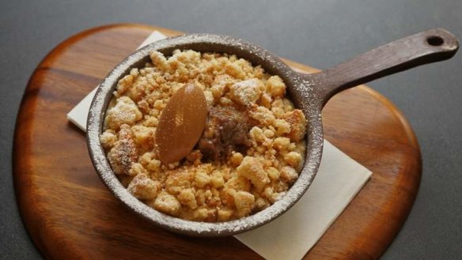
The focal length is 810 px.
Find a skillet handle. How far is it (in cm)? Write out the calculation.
Pixel: (388, 60)
Opposite edges: (316, 84), (456, 38)
Apparent size = √((456 - 316)² + (84 - 38)²) = 147 px
Physical size ≈ 10.2 cm
Distance from the camera = focal length · physical size / apparent size = 810 · 10.2 / 147 = 56.2 cm
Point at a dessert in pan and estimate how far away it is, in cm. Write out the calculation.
Pixel: (203, 135)
Opposite edges: (105, 118), (303, 154)
Apparent size = √((303 - 105)² + (154 - 118)²) = 201 px
Physical size ≈ 13.0 cm
Distance from the camera = focal length · physical size / apparent size = 810 · 13.0 / 201 = 52.4 cm
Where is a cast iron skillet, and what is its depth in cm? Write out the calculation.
Pixel: (296, 88)
Opposite edges: (96, 167), (457, 44)
Apparent size = √((457 - 96)² + (167 - 44)²) = 381 px
Physical size ≈ 26.0 cm
Distance from the camera = focal length · physical size / apparent size = 810 · 26.0 / 381 = 55.3 cm
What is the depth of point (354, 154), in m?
0.586
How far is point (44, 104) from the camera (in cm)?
59.5
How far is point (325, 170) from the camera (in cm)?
57.2
